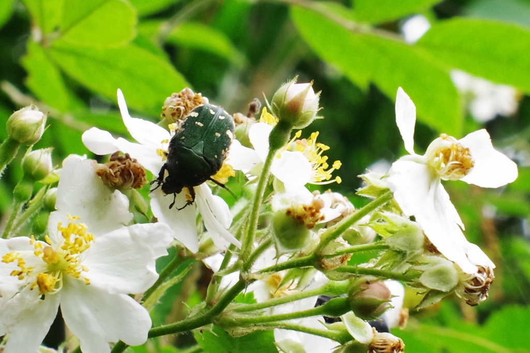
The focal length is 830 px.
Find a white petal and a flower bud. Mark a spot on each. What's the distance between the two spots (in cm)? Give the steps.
White petal: at (430, 208), depth ≈ 9.3 cm
Flower bud: at (295, 104), depth ≈ 9.4 cm
Difference in the image plane ≈ 1.9 cm
Depth difference = 9.4 - 9.3 = 0.1 cm
Distance = √(difference in the image plane² + depth difference²) = √(1.9² + 0.1²) = 1.9 cm
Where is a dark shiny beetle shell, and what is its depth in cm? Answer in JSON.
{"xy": [197, 150], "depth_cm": 9.9}
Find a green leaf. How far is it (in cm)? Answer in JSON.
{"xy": [385, 68], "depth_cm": 15.6}
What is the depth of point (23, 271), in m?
0.09
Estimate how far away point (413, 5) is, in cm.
15.7
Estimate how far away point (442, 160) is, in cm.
9.9
